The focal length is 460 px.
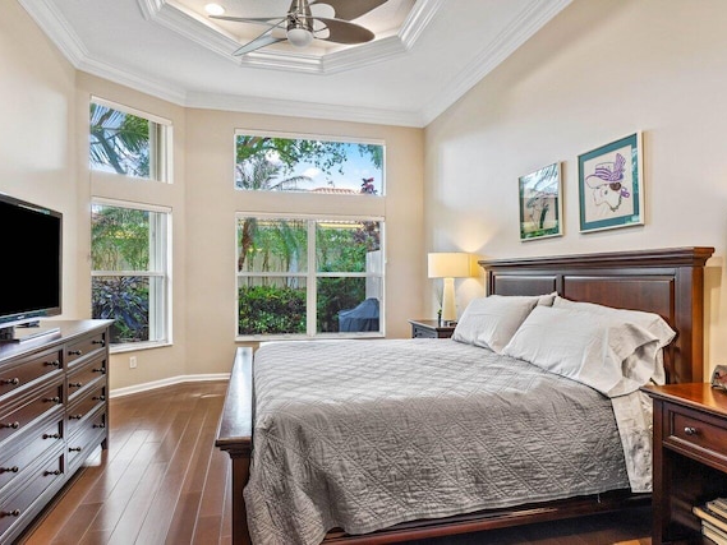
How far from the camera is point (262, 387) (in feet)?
7.08

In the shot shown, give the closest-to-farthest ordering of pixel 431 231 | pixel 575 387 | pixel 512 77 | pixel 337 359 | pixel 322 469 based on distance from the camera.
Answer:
pixel 322 469, pixel 575 387, pixel 337 359, pixel 512 77, pixel 431 231

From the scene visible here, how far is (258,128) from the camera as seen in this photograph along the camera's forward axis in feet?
17.4

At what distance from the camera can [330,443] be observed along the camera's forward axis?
1.75 metres

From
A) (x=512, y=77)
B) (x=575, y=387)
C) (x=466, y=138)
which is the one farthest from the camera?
(x=466, y=138)

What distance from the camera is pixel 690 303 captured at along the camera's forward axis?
213 centimetres

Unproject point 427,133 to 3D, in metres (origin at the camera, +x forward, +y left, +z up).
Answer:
(5.62, -0.78, 1.69)

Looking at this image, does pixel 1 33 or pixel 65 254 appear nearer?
pixel 1 33

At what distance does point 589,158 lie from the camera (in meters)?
2.89

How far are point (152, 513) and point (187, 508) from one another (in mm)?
161

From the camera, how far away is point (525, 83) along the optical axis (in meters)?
3.55

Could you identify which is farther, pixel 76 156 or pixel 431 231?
pixel 431 231

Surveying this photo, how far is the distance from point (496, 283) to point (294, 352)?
6.06ft

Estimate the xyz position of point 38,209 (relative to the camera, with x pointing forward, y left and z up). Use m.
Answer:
(2.63, 1.81, 0.35)

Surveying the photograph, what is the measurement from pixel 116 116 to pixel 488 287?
13.0 feet

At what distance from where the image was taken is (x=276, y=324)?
549cm

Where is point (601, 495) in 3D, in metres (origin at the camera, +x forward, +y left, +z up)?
(2.06, -1.07, -1.00)

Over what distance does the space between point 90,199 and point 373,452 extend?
3900 millimetres

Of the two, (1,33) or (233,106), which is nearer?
(1,33)

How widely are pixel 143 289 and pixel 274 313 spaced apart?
1407mm

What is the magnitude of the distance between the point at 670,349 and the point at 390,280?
11.9 ft

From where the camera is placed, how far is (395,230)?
5.68 metres

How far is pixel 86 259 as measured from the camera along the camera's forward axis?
14.3ft
